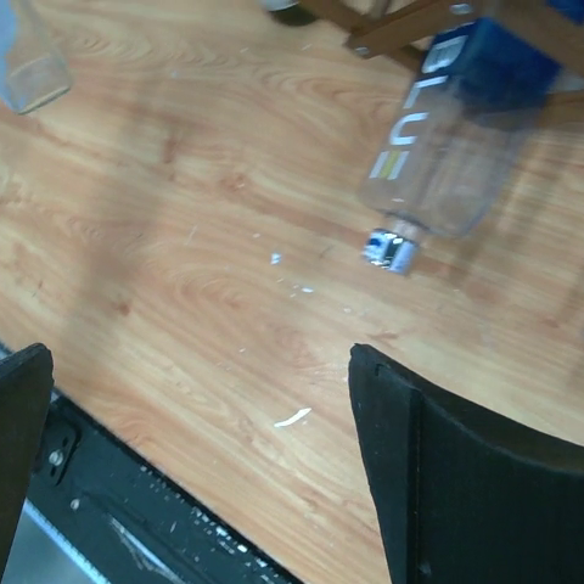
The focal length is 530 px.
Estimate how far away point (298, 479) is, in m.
0.425
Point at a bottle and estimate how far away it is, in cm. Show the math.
Position in the image: (449, 152)
Endpoints: (396, 124), (506, 178)
Apparent size = √((506 - 396)² + (178 - 124)²) = 123 px
Actual size ≈ 7.4 cm
Distance from the camera = focal length × actual size / apparent size = 530 × 7.4 / 123 = 31.9 cm
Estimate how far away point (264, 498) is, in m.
0.439
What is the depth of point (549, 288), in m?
0.353
